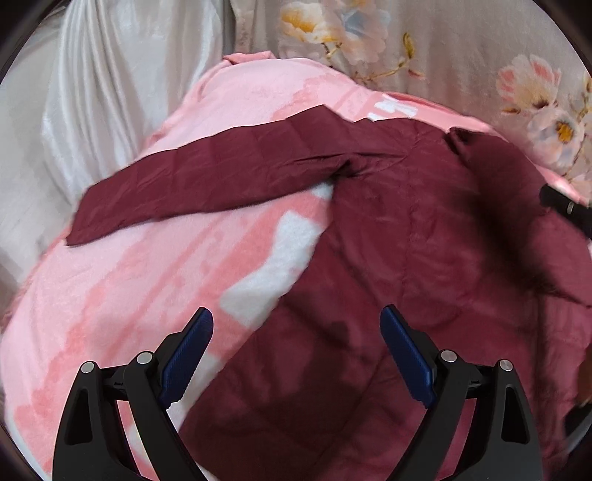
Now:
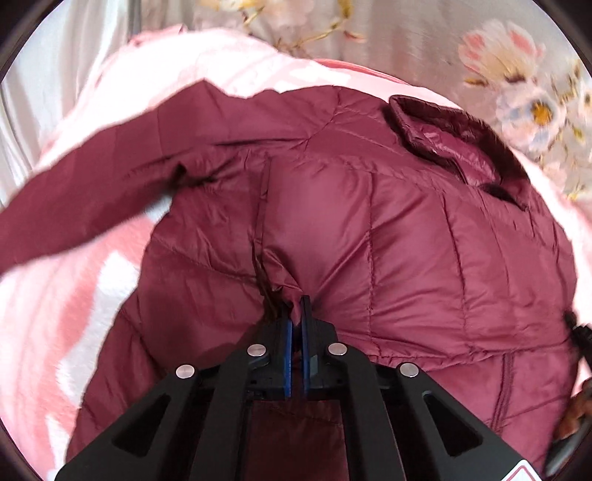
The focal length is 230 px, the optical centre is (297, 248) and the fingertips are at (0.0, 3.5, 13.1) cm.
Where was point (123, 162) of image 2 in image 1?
[271, 155]
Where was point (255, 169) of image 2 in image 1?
[382, 172]
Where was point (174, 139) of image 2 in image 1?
[318, 145]
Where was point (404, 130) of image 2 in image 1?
[462, 153]
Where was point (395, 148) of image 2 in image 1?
[458, 166]
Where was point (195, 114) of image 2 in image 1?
[330, 130]
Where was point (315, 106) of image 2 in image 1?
[402, 134]
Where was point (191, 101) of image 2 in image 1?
[320, 119]
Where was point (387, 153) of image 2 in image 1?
[454, 169]
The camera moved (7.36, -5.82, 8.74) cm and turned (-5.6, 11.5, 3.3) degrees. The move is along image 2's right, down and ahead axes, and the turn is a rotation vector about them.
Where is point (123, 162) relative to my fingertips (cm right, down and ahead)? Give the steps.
In image 1: (271, 155)
Lens distortion: too large to triangulate
Depth ≈ 15.5 cm
Right of the camera ≈ -16.0 cm
Down from the camera ≈ -7.9 cm
From the fingertips = (right, down, depth) - fingertips = (-16.0, -7.9, 15.5) - (0.0, 3.5, 13.1) = (-16.0, -11.4, 2.4) cm
Would closing now pinch that exact spot? no
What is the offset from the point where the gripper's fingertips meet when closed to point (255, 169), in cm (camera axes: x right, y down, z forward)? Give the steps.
In image 1: (382, 172)
Lens distortion: too large to triangulate
Depth ≈ 16.0 cm
Right of the camera ≈ -3.0 cm
Down from the camera ≈ -5.8 cm
From the fingertips = (right, down, depth) - fingertips = (-3.0, -5.8, 16.0) - (0.0, 3.5, 13.1) = (-3.0, -9.3, 2.9) cm
Would closing now pinch that exact spot? no
